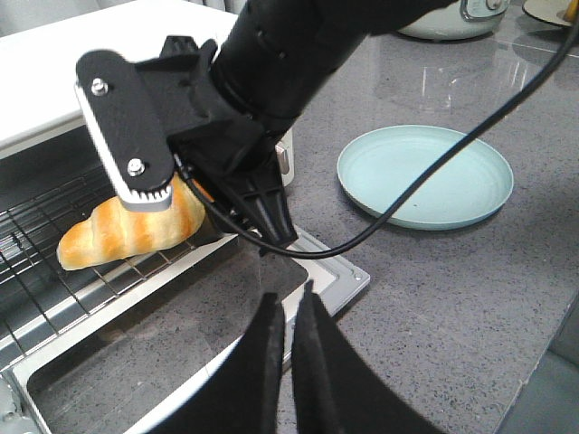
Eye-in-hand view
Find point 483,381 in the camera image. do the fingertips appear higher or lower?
higher
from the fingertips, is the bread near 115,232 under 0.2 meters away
nope
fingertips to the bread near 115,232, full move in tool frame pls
left: 0.131 meters, down: 0.073 meters, forward: 0.217 meters
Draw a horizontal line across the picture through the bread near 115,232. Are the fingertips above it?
nope
